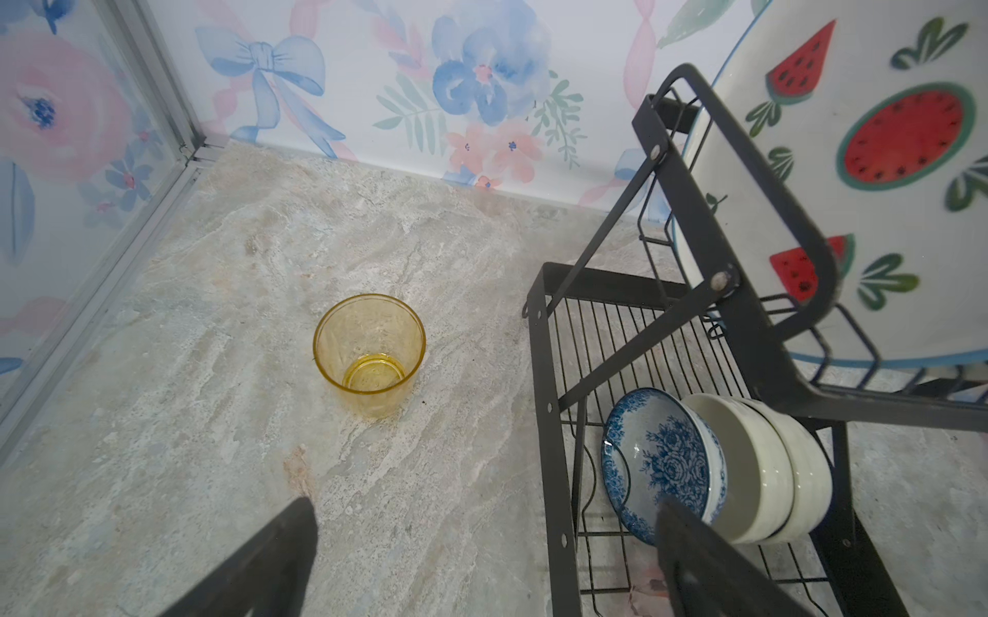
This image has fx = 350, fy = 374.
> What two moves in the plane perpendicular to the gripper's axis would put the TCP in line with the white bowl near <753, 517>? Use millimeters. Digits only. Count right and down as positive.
[200, 151]
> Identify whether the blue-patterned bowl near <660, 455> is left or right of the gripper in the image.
right
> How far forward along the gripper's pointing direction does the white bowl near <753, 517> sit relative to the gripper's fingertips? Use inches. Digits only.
4.0
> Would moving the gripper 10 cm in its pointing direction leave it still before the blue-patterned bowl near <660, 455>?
yes
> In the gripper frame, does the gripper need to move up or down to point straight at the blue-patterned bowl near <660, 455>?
down
